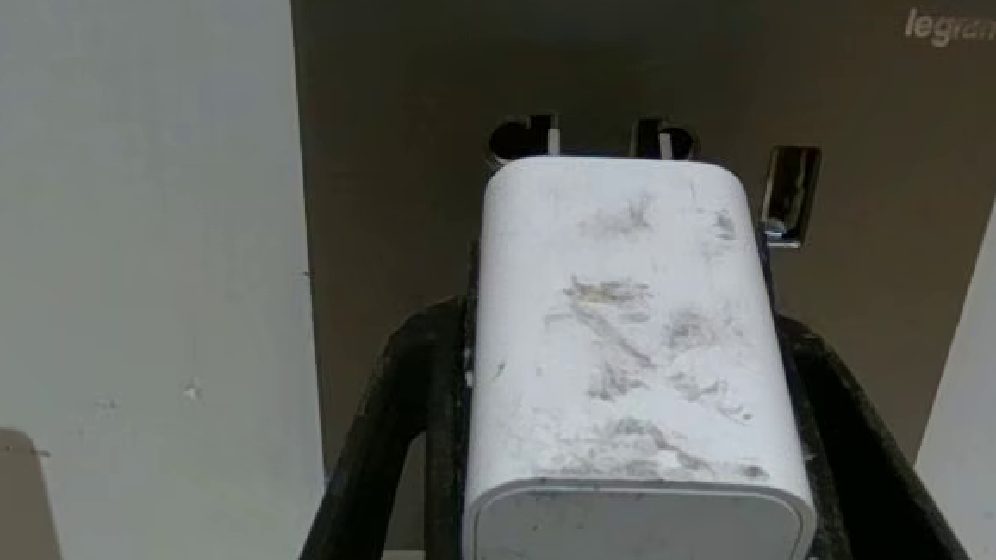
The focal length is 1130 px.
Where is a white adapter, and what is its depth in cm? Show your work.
Pixel: (634, 500)
Endpoints: (467, 475), (805, 475)
Size in pixels = 805 - 467 = 338 px
Physical size ≈ 2.7 cm
Depth = focal length * physical size / size in pixels = 1130 * 2.7 / 338 = 9.0 cm
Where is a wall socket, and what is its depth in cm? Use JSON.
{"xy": [833, 64], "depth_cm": 12.4}
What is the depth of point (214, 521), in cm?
17.2
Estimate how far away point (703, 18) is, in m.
0.12
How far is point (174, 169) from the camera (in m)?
0.14
